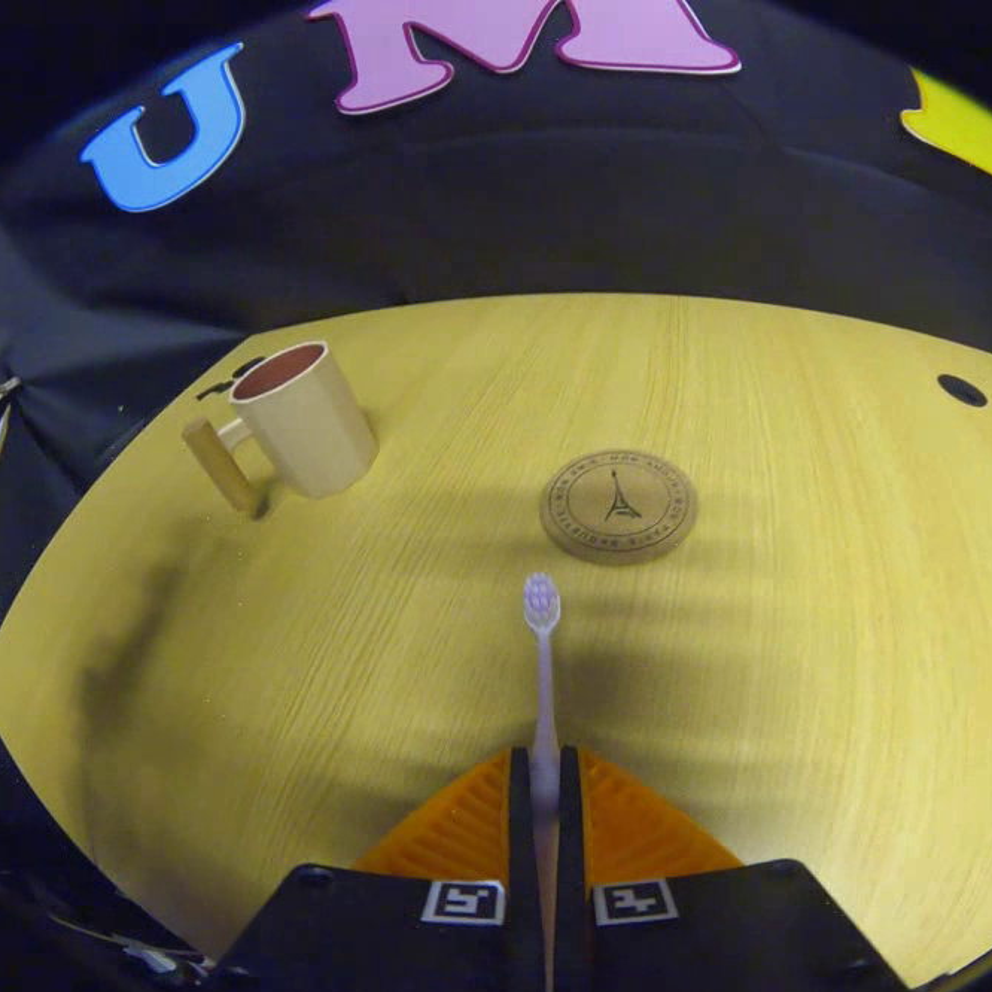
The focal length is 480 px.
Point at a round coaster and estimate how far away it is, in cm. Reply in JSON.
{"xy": [618, 496], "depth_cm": 28.3}
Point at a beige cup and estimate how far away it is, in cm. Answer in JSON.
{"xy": [294, 404], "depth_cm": 26.5}
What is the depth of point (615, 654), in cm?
22.2
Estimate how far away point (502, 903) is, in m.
0.064
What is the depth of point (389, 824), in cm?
18.2
